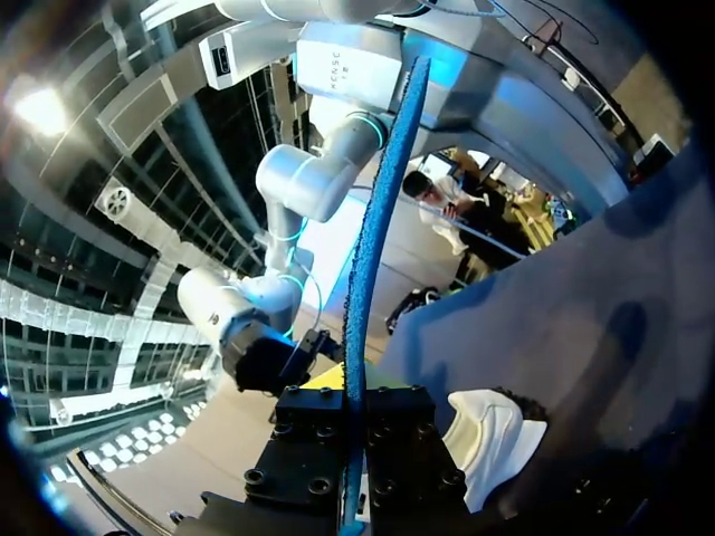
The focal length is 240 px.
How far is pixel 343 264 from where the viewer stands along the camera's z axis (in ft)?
6.594

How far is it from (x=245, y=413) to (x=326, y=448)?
9.904 ft

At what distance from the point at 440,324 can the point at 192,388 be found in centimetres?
817.2

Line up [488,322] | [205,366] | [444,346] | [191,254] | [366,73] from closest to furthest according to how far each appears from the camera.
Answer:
[366,73]
[488,322]
[444,346]
[191,254]
[205,366]

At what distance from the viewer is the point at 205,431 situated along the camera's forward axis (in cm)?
175.3

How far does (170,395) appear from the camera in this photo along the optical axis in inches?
186.20

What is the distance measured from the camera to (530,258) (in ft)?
1.162

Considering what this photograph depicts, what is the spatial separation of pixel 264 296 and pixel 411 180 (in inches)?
55.11

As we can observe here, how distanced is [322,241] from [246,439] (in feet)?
7.615

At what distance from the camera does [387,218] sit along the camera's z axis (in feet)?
0.245

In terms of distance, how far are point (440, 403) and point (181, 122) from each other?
5476mm

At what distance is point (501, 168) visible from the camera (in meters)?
1.450

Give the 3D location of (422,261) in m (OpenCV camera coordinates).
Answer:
(0.668, -0.116, 2.290)

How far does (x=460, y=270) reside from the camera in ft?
7.822

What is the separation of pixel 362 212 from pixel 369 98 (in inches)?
59.97

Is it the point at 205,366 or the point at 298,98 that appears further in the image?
the point at 205,366

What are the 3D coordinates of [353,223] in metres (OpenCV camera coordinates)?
(-0.017, -0.406, 1.906)

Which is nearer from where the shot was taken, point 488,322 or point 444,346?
point 488,322

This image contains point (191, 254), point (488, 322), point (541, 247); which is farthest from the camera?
point (191, 254)

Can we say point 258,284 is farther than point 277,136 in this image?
No

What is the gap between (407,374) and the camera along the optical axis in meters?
0.658

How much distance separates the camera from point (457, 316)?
555mm

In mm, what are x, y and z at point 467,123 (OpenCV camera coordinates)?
(291, -391, 473)
